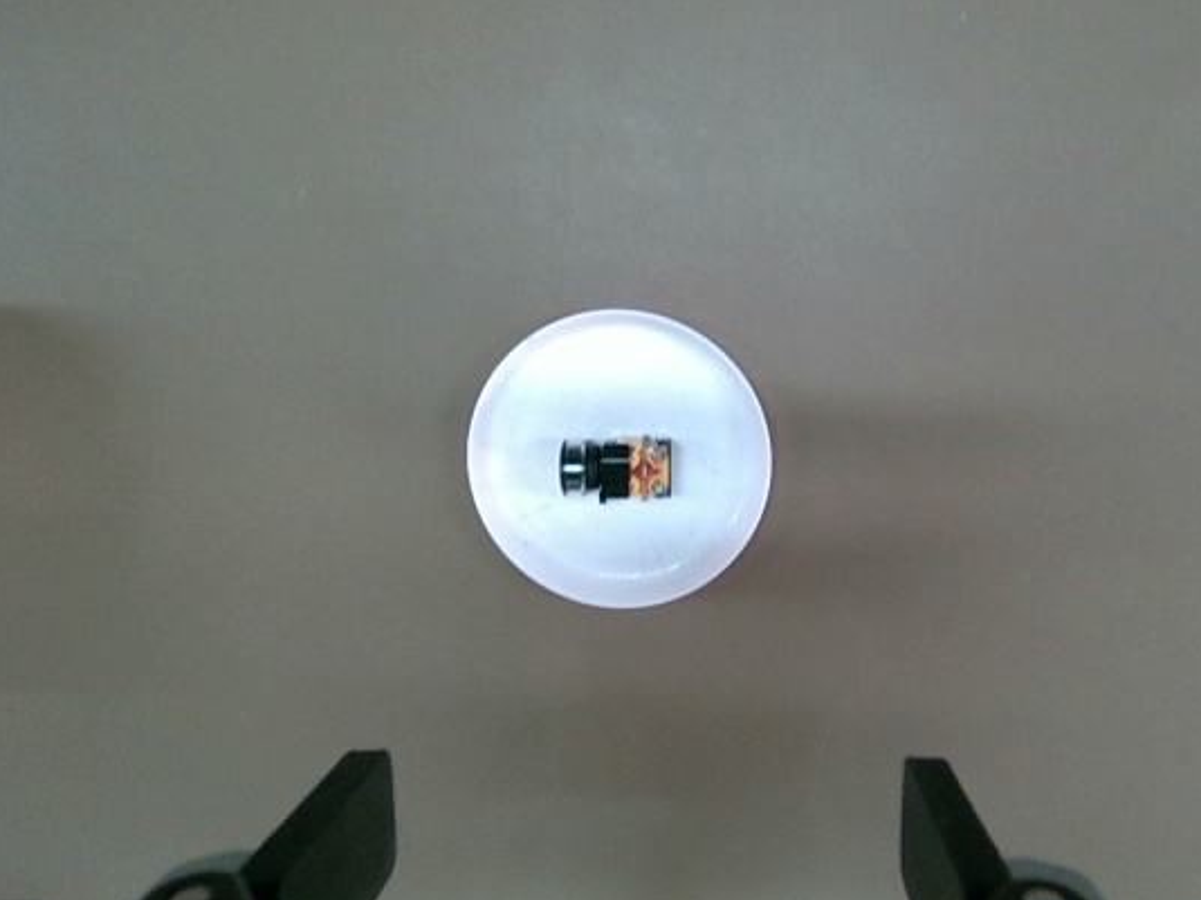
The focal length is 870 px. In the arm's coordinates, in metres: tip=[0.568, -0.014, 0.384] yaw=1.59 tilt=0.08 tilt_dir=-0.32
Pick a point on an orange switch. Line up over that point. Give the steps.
Orange switch: pixel (618, 465)
Going straight down, the gripper lands at: (704, 446)
Gap right in the image ≈ -0.050 m
Gap up in the image ≈ -0.008 m
Image right, in the arm's axes = (cos(yaw), sin(yaw)) = (cos(1.59), sin(1.59)) = (-0.019, 1.000)
Image up, in the arm's axes = (-sin(yaw), cos(yaw)) = (-1.000, -0.019)
Move = gap right * image right + gap up * image up = -0.050 * (-0.019, 1.000) + (-0.008) * (-1.000, -0.019) = (0.009, -0.050) m
Target = tip + move = (0.568, -0.014) + (0.009, -0.050) = (0.577, -0.064) m
Distance to move = sqrt(0.009^2 + (-0.050)^2) = 0.051 m
Lined up before moving (within 0.02 m)? 0.051 >= 0.02, so no
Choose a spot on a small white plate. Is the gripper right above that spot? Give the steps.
Small white plate: pixel (528, 550)
Going straight down, the gripper lands at: (704, 446)
Gap right in the image ≈ -0.111 m
Gap up in the image ≈ -0.066 m
Image right, in the arm's axes = (cos(yaw), sin(yaw)) = (cos(1.59), sin(1.59)) = (-0.019, 1.000)
Image up, in the arm's axes = (-sin(yaw), cos(yaw)) = (-1.000, -0.019)
Move = gap right * image right + gap up * image up = -0.111 * (-0.019, 1.000) + (-0.066) * (-1.000, -0.019) = (0.068, -0.110) m
Target = tip + move = (0.568, -0.014) + (0.068, -0.110) = (0.636, -0.124) m
Distance to move = sqrt(0.068^2 + (-0.110)^2) = 0.129 m
Lined up (within 0.02 m)? 0.129 >= 0.02, so no
